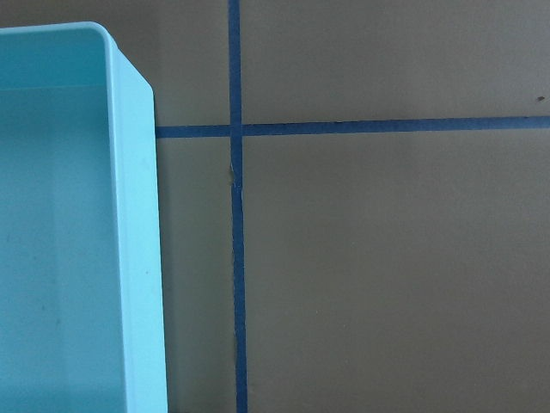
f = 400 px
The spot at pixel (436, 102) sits 0.344 m from the camera.
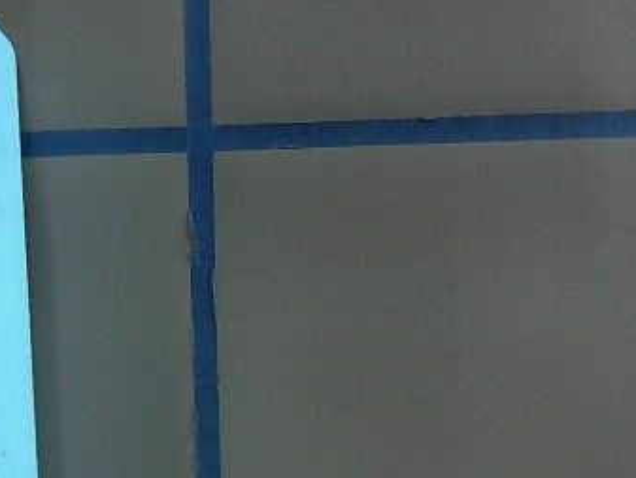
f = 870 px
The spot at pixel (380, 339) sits 0.347 m from the camera.
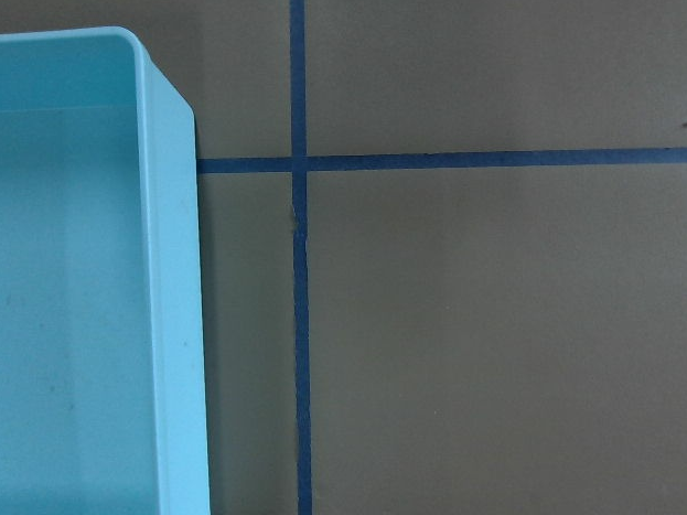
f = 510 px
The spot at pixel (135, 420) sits 0.360 m from the camera.
